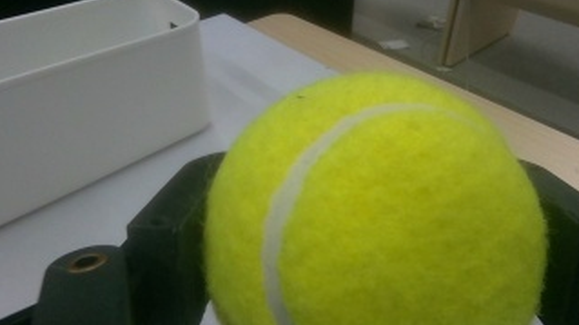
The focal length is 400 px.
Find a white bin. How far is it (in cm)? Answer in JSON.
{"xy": [73, 82], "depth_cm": 23.8}
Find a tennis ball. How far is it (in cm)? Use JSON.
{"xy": [374, 226], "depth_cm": 5.6}
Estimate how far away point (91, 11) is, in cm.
30.6
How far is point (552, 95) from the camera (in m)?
1.632
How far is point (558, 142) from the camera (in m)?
0.361
